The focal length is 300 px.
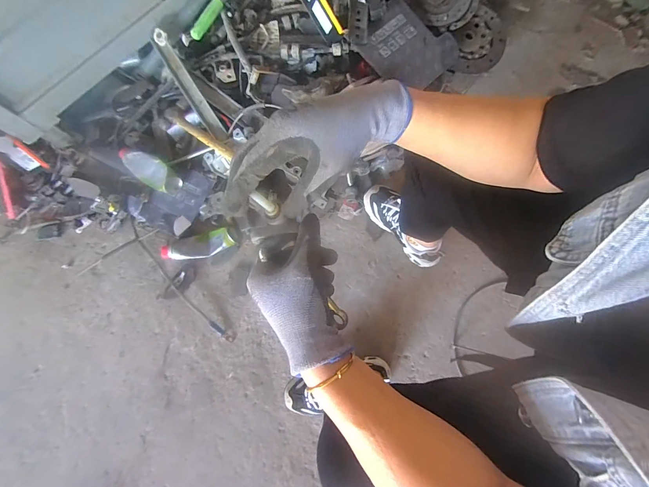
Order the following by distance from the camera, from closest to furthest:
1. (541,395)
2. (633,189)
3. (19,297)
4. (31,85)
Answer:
1. (633,189)
2. (541,395)
3. (31,85)
4. (19,297)

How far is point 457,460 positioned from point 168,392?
0.750 m

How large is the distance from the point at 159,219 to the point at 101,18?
50.5 centimetres

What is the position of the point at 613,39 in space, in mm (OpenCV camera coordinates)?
(942, -663, 974)

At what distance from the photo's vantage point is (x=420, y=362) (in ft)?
2.571

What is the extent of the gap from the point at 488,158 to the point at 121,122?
3.209ft

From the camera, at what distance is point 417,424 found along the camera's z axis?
0.850 feet

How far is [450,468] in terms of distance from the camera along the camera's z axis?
0.241m

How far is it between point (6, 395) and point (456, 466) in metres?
1.072

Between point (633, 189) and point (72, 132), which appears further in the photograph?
point (72, 132)

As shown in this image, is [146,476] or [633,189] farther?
[146,476]

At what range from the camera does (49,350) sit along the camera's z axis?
78.3 cm

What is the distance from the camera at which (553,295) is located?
0.725ft

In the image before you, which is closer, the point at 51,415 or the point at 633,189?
the point at 633,189

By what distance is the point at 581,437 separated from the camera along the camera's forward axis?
20.7 centimetres

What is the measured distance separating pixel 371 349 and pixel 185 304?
0.512 meters

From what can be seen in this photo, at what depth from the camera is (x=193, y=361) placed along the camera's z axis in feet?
2.551

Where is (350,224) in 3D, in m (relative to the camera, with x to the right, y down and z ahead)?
(0.075, -0.054, 0.852)

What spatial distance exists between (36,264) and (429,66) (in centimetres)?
120.9

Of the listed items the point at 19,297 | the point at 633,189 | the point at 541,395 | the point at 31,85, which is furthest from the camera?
the point at 19,297

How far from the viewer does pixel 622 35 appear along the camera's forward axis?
97.9cm

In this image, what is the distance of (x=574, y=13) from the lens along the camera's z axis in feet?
3.252

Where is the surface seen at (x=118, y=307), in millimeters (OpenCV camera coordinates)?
(-558, 174, 810)
